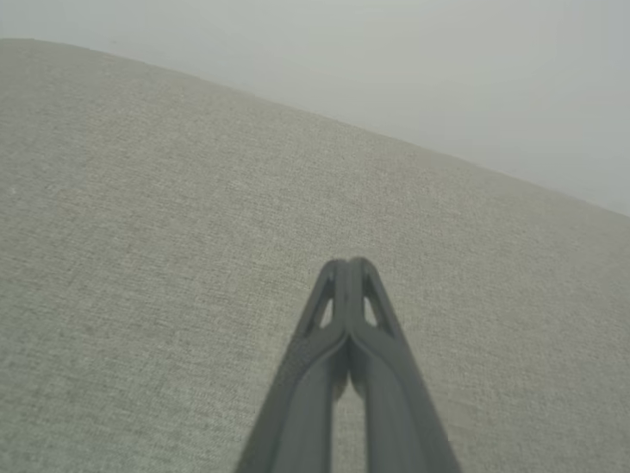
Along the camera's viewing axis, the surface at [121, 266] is 229 mm out.
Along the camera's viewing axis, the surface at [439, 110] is 625 mm out.
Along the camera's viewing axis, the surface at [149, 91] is 400 mm out.
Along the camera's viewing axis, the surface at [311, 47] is 612 mm out.
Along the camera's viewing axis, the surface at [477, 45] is 564 mm out.
